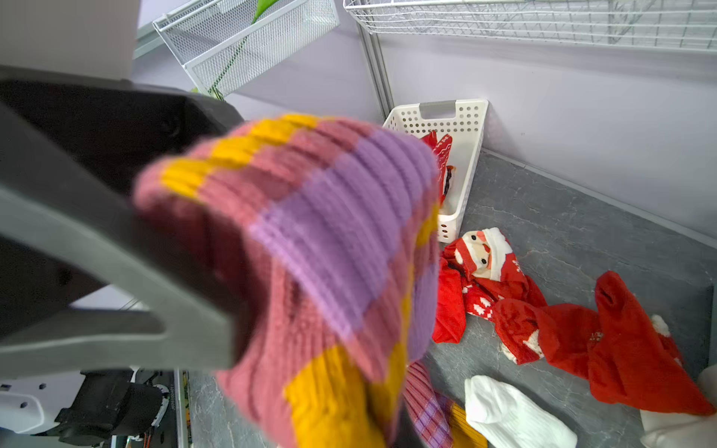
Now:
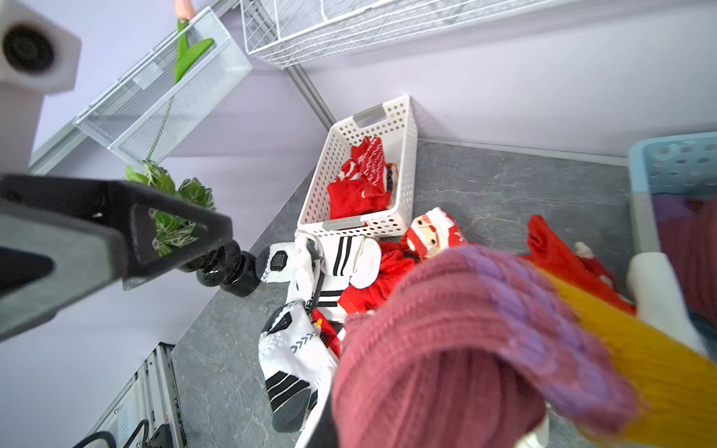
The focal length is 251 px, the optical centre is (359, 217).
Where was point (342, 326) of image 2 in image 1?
hidden
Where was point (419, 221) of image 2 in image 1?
[473, 235]
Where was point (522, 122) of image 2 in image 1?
[611, 167]
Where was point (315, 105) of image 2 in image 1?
[378, 80]
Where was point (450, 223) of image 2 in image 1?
[509, 249]
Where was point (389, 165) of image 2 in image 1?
[449, 167]
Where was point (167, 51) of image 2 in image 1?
out of view
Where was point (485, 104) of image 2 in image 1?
[576, 136]
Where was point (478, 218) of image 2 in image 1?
[533, 252]
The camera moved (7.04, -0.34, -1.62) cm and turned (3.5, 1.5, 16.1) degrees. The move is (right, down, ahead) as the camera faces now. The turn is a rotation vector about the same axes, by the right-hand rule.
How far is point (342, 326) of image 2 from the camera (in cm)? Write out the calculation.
Same point in image 1: hidden, so can't triangulate
Depth by eye ≈ 41.1 cm
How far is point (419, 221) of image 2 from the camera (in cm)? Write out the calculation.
Same point in image 1: (473, 235)
Lens distortion: small
Without the rotation = (473, 235) rotated by (-3.5, -1.5, -16.1) degrees = (468, 219)
Parallax in x = 468 - 419 = 49 px
Pixels from centre = 468 - 359 = 109 px
Depth = (focal length * move right - pixels from centre * move ahead) / parallax = (251 * 7.04 - 109 * (-1.62)) / 49 = (1767.04 - (-176.58)) / 49 = 1943.62 / 49 = 39.7 cm
